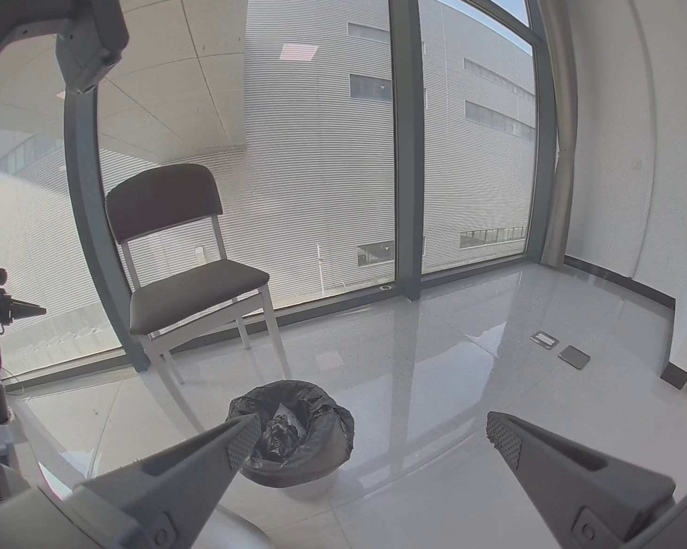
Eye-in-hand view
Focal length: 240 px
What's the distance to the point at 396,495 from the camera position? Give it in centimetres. 43.3 cm
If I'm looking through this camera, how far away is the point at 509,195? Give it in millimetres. 1654 mm
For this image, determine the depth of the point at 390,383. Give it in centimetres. 79.3 cm
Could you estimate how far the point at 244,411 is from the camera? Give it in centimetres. 46.6 cm
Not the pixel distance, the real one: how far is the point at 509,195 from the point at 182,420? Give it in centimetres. 243.6 cm
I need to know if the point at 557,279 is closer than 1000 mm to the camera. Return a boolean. false
